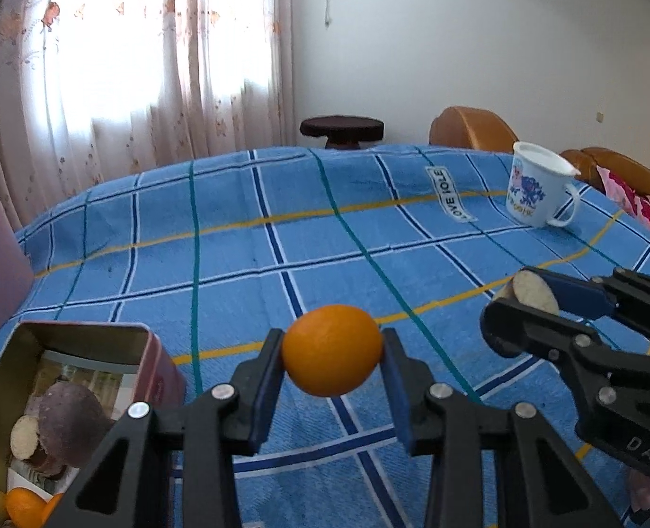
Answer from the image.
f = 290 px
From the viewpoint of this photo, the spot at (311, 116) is 226.8 centimetres away.
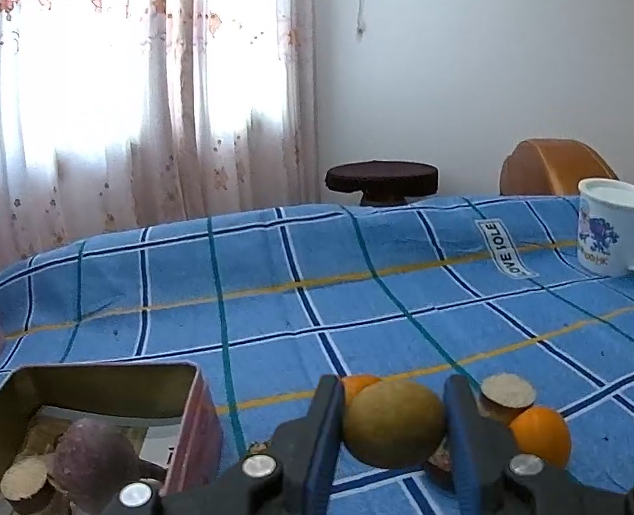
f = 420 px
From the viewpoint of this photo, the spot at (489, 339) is 29.7 centimetres away.
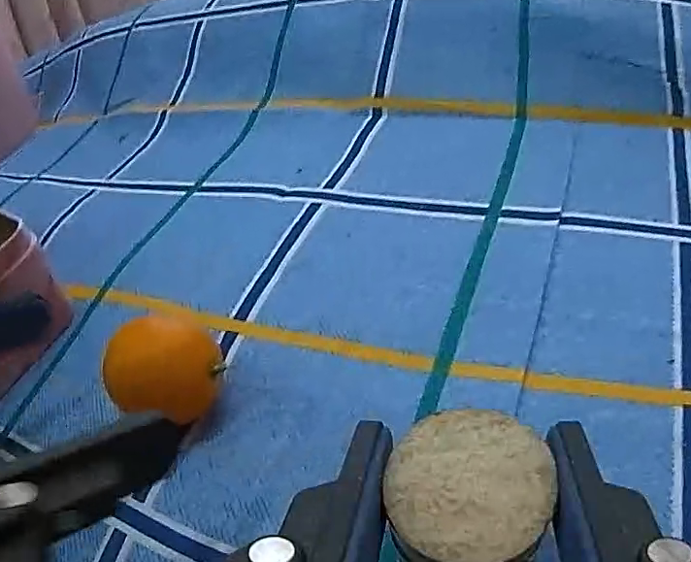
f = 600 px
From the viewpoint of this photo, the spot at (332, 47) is 33.5 centimetres away.
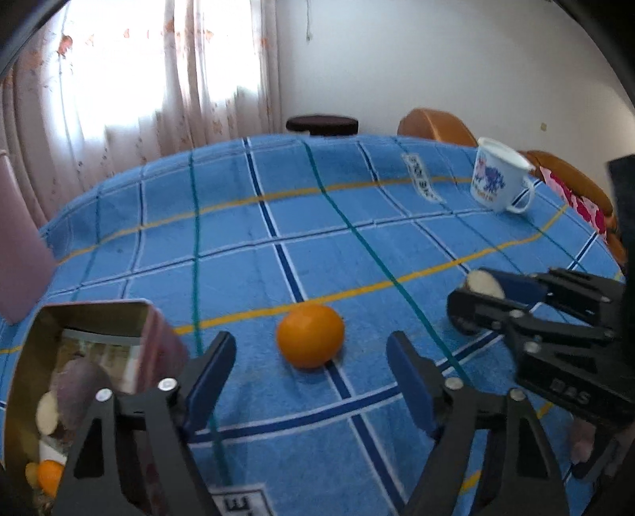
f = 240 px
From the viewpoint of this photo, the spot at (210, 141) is 127.9 centimetres away.
